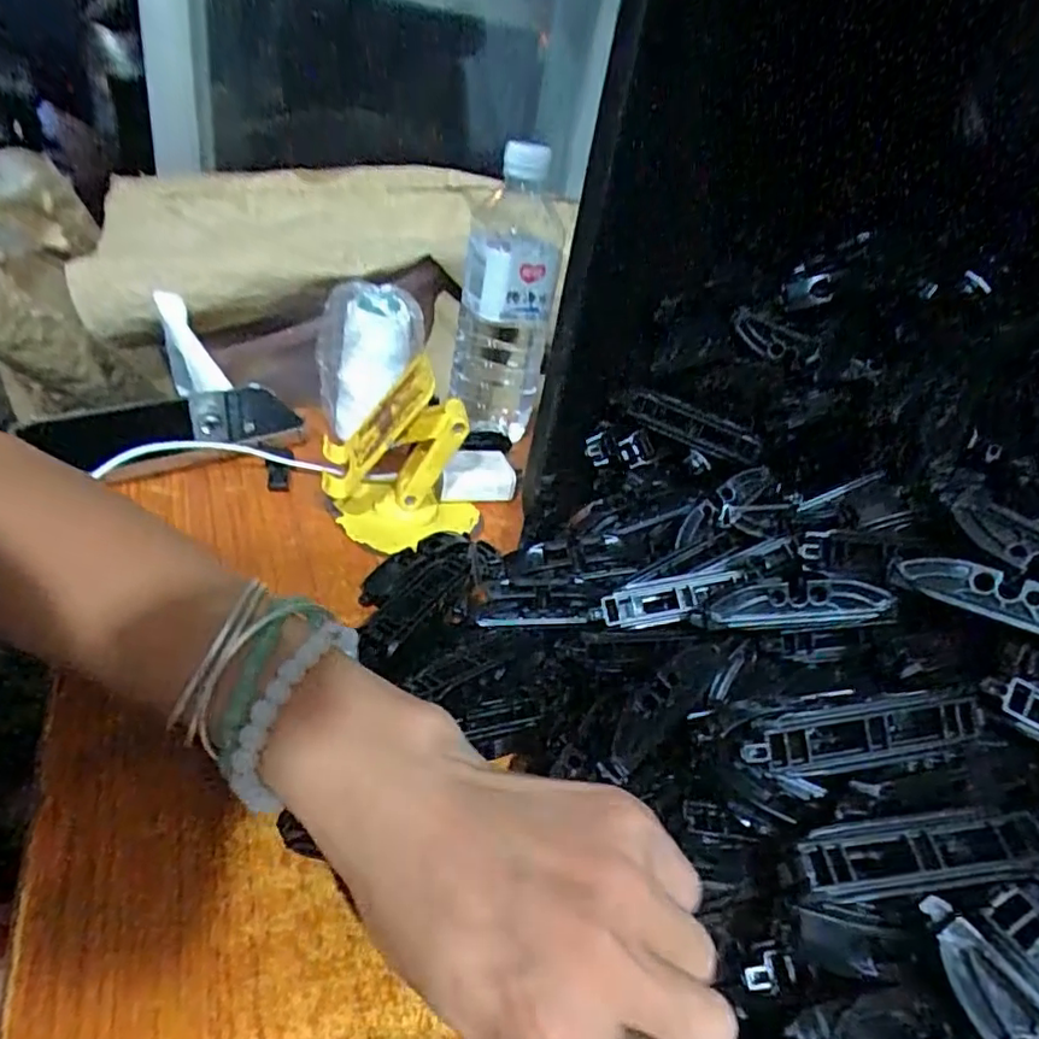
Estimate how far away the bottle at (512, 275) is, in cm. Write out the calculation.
Edge pixels: (527, 141), (487, 432)
Real size ≈ 22.4 cm
Size in the image = √((527 - 487)² + (432 - 141)²) = 294 px
Focal length ≈ 680 px
Depth = focal length · real size / size in the image = 680 · 22.4 / 294 = 51.8 cm
